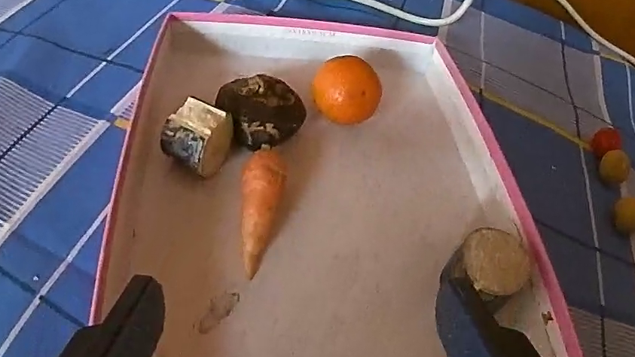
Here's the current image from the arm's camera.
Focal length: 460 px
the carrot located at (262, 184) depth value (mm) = 205
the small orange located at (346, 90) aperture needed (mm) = 38
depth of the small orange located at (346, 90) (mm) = 245
